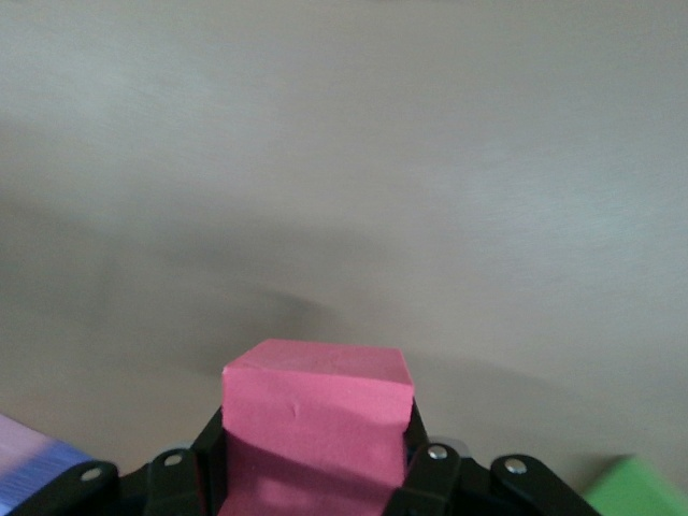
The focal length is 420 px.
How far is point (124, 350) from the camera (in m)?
0.301
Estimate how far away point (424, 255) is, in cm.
26.9
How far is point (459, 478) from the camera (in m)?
0.105
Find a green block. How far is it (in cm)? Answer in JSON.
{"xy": [631, 489], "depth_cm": 24.5}
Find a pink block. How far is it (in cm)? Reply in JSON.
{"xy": [316, 413], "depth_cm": 12.5}
